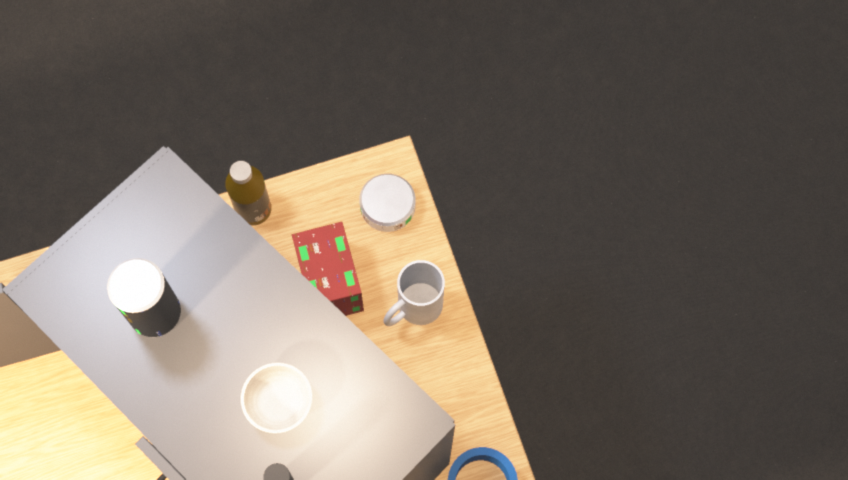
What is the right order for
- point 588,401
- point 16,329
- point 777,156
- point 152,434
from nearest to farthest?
1. point 152,434
2. point 16,329
3. point 588,401
4. point 777,156

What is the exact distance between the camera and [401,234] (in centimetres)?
197.2

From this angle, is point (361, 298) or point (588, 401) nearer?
point (361, 298)

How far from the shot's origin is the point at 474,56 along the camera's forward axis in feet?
9.91

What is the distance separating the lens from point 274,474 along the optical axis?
148.5 centimetres

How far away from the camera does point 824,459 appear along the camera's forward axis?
272.0 centimetres

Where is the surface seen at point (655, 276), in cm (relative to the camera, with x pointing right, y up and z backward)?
(50.9, -8.0, -284.9)

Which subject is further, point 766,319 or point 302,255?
point 766,319

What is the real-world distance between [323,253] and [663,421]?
1.16 metres

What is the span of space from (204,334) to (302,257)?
280mm

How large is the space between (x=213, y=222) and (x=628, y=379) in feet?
4.45

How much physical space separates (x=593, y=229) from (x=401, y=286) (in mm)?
1077

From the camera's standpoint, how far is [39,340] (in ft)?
6.03

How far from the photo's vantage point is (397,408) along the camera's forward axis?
5.198 feet

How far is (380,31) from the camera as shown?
3.04 metres

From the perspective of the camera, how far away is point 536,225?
2886 millimetres

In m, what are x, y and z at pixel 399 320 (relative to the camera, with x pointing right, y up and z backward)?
(-0.036, -0.118, -1.900)
